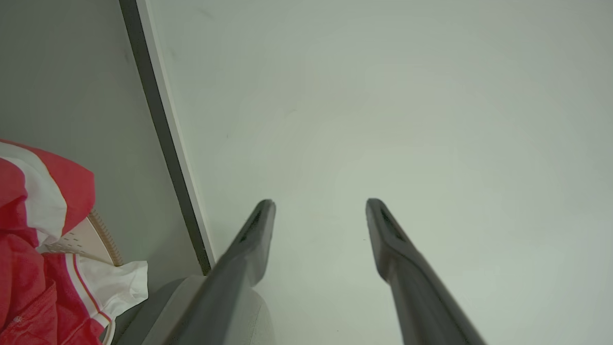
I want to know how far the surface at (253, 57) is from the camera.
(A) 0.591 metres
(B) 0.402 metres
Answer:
A
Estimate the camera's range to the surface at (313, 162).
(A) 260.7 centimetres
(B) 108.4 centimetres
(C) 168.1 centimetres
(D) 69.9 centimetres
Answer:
D
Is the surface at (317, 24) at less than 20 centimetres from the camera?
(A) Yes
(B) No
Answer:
B
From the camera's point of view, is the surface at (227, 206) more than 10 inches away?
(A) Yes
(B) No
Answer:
A
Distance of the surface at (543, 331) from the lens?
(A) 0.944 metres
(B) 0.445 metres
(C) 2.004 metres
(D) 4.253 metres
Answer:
A
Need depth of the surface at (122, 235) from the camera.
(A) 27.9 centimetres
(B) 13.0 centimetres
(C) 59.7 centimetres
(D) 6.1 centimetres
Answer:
C
